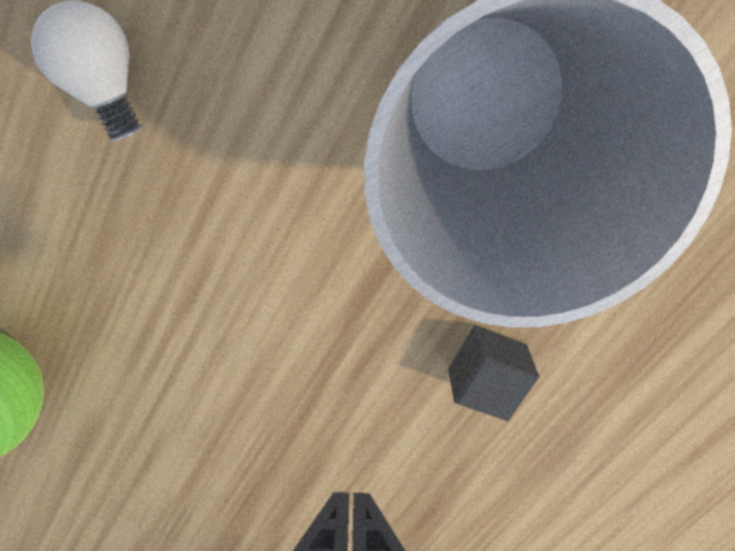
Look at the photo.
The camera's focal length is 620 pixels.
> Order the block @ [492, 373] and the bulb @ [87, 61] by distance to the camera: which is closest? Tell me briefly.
That's the bulb.
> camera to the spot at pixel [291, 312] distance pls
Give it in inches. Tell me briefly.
It's roughly 9.6 inches from the lens.
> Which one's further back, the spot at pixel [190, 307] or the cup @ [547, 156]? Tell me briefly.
Probably the spot at pixel [190, 307].
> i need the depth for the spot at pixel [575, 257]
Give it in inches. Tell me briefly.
Around 6.4 inches.
